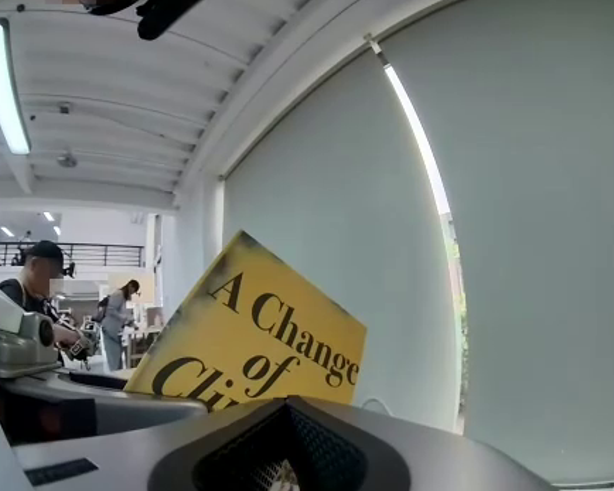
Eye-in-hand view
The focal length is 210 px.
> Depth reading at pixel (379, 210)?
89.3 cm from the camera.
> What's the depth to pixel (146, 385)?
Approximately 8.3 cm.
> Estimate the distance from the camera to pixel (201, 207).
189.5 cm or so.
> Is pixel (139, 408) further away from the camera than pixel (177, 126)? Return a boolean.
False
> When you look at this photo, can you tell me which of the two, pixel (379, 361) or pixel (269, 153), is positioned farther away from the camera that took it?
Pixel (269, 153), by depth.
